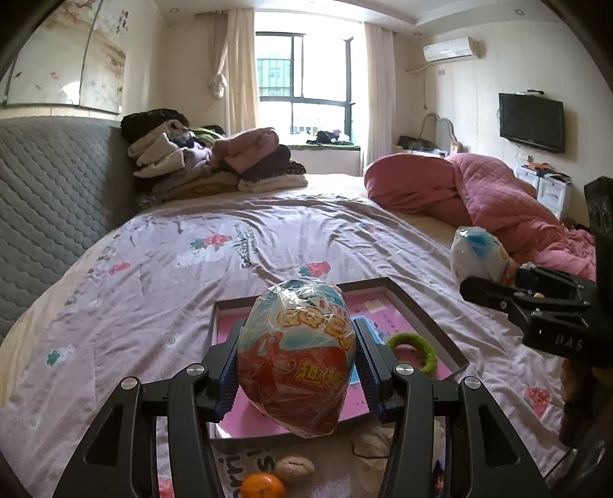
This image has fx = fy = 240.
What's the range from the camera to the surface at (x=232, y=71), in meters? Round it. Leave out the unit. -> 1.88
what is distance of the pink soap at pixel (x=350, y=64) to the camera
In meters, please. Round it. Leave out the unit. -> No pink soap in this image.
